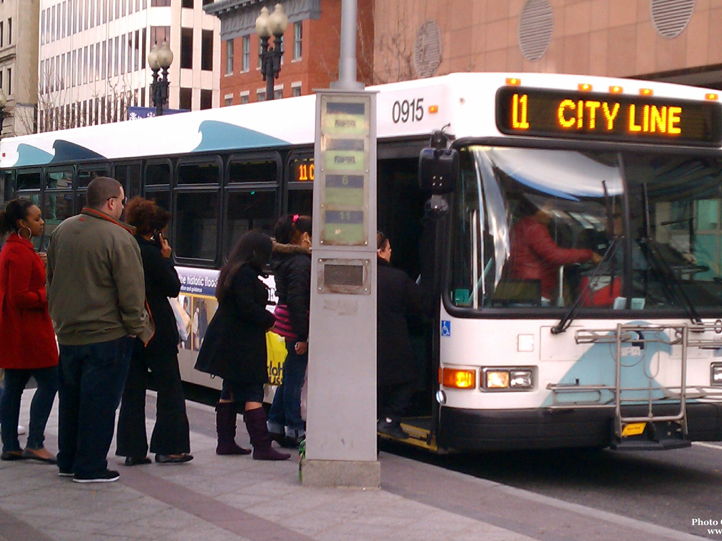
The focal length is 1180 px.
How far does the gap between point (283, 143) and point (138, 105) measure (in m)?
70.2

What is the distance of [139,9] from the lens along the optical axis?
79.6 meters

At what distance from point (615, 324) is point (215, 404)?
526 centimetres

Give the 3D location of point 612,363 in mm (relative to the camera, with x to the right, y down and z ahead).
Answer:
(1706, 629, 7937)

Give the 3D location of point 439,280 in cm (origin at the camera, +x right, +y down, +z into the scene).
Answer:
(53, 7, 802)

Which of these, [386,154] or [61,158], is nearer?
[386,154]

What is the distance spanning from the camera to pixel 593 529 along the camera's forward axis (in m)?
6.42

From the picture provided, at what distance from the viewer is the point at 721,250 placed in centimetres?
835

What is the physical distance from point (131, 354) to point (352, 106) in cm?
206

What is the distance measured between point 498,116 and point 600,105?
806 millimetres

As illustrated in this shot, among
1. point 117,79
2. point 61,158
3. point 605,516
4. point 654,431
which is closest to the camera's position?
point 605,516

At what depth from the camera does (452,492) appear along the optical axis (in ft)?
24.2

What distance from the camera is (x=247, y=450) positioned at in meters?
8.56

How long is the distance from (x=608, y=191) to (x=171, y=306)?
310 cm

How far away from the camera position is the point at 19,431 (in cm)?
896

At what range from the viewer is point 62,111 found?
6055 cm

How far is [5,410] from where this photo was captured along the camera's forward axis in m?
8.05

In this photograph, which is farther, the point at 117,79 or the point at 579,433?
the point at 117,79

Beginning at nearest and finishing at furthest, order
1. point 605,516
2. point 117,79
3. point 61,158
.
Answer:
1. point 605,516
2. point 61,158
3. point 117,79

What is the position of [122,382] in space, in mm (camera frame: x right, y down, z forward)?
(-1463, 687, 7245)

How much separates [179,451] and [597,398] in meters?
2.86

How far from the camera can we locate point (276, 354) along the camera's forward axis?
1049cm

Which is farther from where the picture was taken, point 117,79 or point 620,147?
point 117,79
